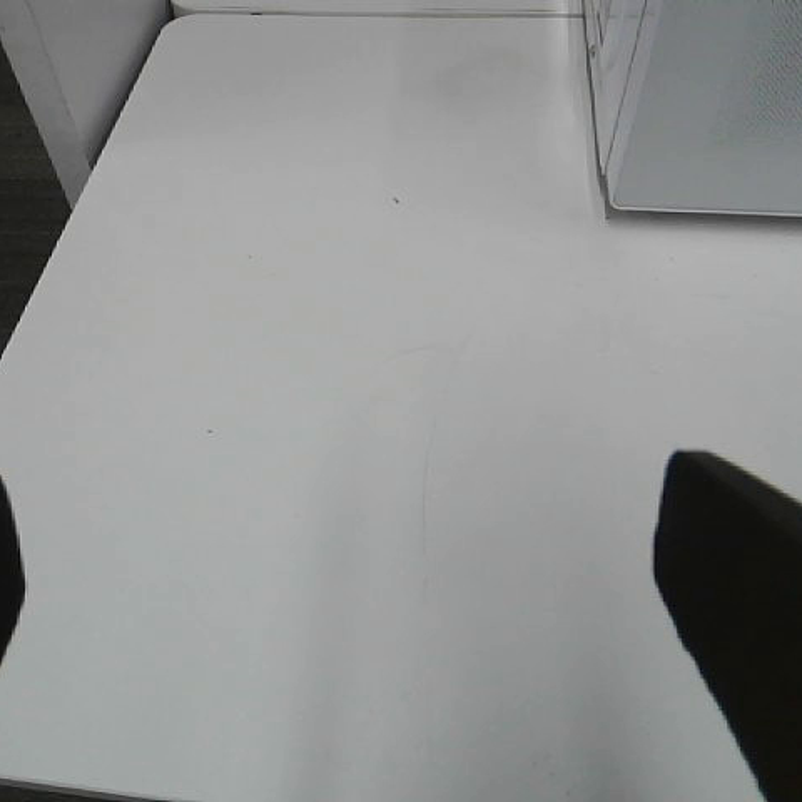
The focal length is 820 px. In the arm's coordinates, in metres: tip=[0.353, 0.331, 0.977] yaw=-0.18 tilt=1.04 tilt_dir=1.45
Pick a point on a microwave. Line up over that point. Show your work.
Microwave: at (734, 107)
Spot straight below the gripper: below the image
Gap right in the image: about 0.198 m
Gap up in the image: about 0.330 m
Image right, in the arm's axes = (cos(yaw), sin(yaw)) = (cos(-0.18), sin(-0.18)) = (0.984, -0.179)
Image up, in the arm's axes = (-sin(yaw), cos(yaw)) = (0.179, 0.984)
Move = gap right * image right + gap up * image up = 0.198 * (0.984, -0.179) + 0.330 * (0.179, 0.984) = (0.254, 0.289) m
New position = tip + move = (0.353, 0.331) + (0.254, 0.289) = (0.607, 0.620) m
Length of the move = sqrt(0.254^2 + 0.289^2) = 0.385 m
Lined up before moving (within 0.02 m)? 0.385 >= 0.02, so no
